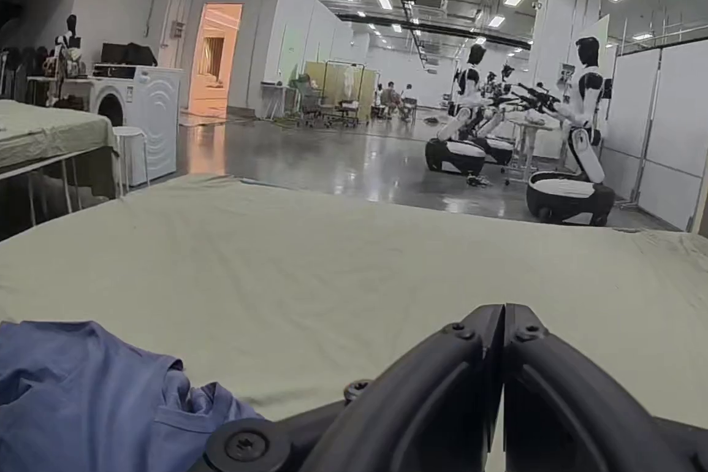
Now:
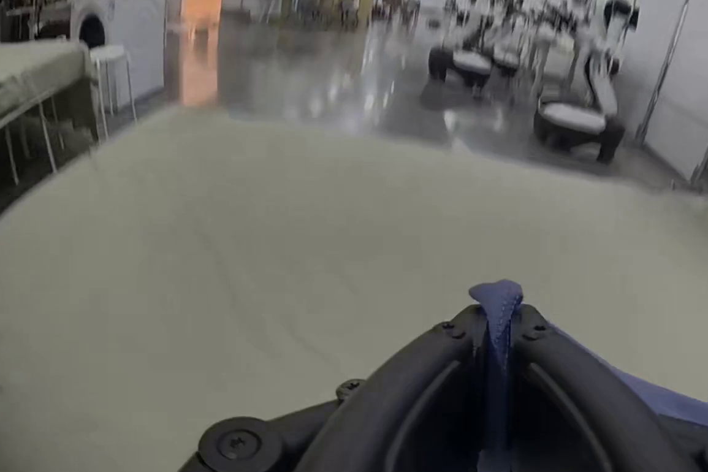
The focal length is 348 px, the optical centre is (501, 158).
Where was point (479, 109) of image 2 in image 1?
[476, 193]
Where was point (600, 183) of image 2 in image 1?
[578, 228]
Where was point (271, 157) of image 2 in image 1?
[279, 211]
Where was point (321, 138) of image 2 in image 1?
[322, 201]
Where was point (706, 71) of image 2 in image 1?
[686, 127]
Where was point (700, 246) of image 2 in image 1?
[671, 267]
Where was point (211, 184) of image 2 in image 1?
[228, 225]
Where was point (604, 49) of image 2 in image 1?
[583, 121]
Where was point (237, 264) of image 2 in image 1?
[247, 272]
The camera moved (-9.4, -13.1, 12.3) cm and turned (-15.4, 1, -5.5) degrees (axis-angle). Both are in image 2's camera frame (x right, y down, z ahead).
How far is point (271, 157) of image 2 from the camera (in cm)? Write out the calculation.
Match in image 1: (279, 211)
Lens distortion: too large to triangulate
Depth by eye ≈ 68.4 cm
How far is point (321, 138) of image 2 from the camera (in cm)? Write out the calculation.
Match in image 1: (322, 201)
Lens distortion: too large to triangulate
Depth by eye ≈ 84.7 cm
